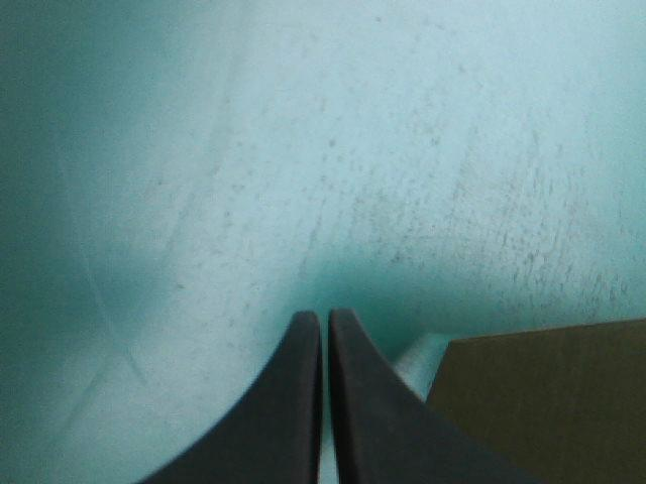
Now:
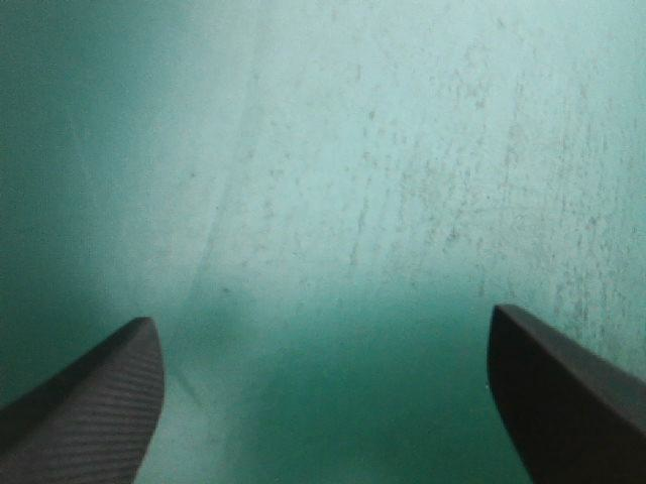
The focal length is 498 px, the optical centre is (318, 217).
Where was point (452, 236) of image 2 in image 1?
[396, 258]
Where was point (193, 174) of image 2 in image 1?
[160, 182]
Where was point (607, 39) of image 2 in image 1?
[563, 91]
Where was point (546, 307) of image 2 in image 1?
[478, 330]
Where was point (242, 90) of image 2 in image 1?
[214, 111]
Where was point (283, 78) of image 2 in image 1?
[252, 103]
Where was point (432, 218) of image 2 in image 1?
[378, 240]
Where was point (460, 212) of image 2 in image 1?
[406, 237]
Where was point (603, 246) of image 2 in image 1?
[539, 280]
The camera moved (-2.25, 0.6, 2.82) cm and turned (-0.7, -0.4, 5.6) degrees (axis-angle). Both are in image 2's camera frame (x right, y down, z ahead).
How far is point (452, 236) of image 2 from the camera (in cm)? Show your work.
Match in image 1: (396, 258)
Lens distortion: small
With the camera's turn undone = (396, 258) rotated by (0.7, 0.4, -5.6) degrees = (403, 244)
Shift in x = 403 − 452 = -49 px
Pixels from centre = 403 − 318 = 85 px
Depth = (focal length × move right − pixels from centre × move ahead) ÷ shift = (498 × (-2.25) − 85 × 2.82) ÷ (-49) = (-1120.5 − 239.7) ÷ (-49) = -1360.2 ÷ (-49) = 27.8 cm
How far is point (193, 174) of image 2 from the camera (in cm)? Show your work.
Match in image 1: (160, 182)
Lens distortion: small
With the camera's turn undone = (160, 182) rotated by (0.7, 0.4, -5.6) degrees = (161, 191)
Shift in x = 161 − 193 = -32 px
Pixels from centre = 161 − 318 = -157 px
Depth = (focal length × move right − pixels from centre × move ahead) ÷ shift = (498 × (-2.25) − (-157) × 2.82) ÷ (-32) = (-1120.5 − (-442.74)) ÷ (-32) = -677.76 ÷ (-32) = 21.2 cm
